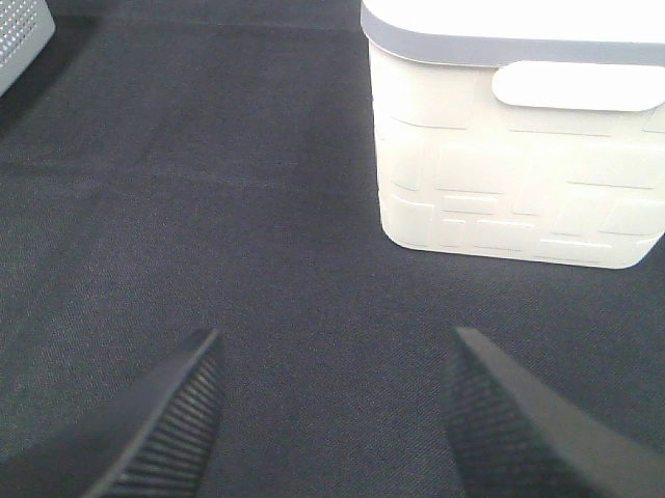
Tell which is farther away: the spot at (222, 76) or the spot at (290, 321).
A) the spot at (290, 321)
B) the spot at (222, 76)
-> B
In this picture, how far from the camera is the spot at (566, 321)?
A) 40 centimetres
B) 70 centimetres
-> A
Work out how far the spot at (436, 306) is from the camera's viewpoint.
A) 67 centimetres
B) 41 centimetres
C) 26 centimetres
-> B
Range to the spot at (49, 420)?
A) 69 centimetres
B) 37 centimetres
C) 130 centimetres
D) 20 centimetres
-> B
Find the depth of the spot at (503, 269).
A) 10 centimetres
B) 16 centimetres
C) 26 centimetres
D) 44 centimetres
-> D
